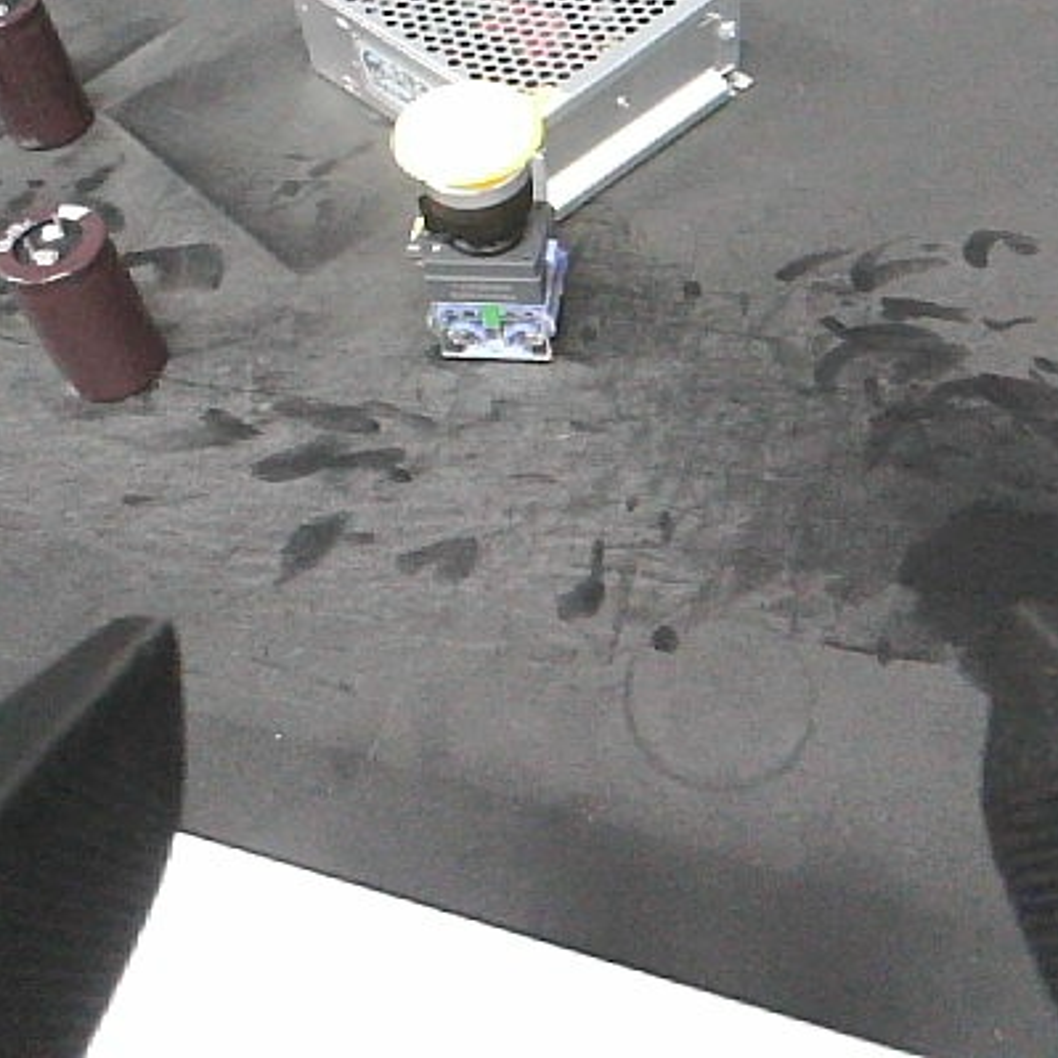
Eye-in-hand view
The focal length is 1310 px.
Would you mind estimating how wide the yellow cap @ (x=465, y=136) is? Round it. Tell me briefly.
Probably around 4 cm.
